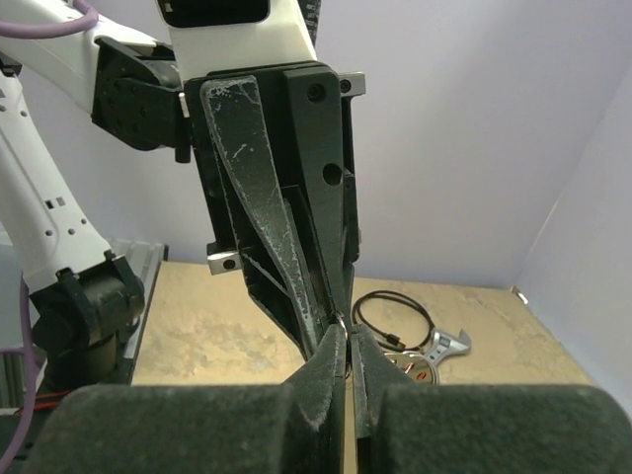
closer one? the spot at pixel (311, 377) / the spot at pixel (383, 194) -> the spot at pixel (311, 377)
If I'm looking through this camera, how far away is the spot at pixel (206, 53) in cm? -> 17.5 centimeters
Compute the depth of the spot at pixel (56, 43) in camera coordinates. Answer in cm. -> 30.5 centimeters
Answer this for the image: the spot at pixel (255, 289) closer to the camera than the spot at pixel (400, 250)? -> yes
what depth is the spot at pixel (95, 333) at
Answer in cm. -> 41.7 centimeters
